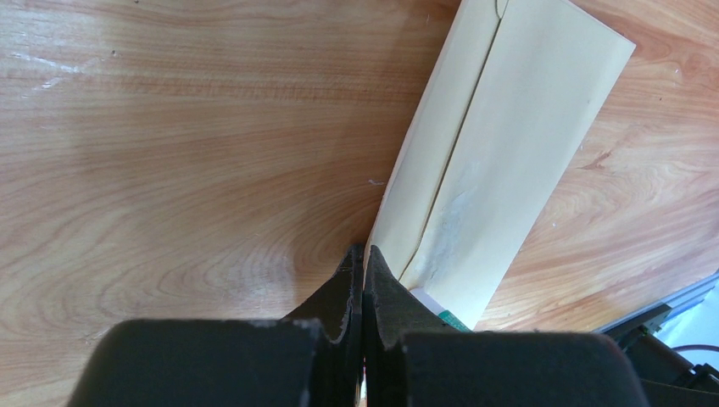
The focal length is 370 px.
distance from the surface at (75, 291) to the surface at (471, 324)? Answer: About 8.1 inches
How far from the camera would you say the surface at (472, 93) is? Answer: About 5.5 inches
Of the surface at (471, 324) and the surface at (231, 124), which has the smaller depth? Answer: The surface at (231, 124)
Guess how far the surface at (100, 331) is from the lens. Answer: About 4.5 inches
How much farther off is the surface at (428, 136) than the surface at (75, 291)? Answer: About 1.3 inches
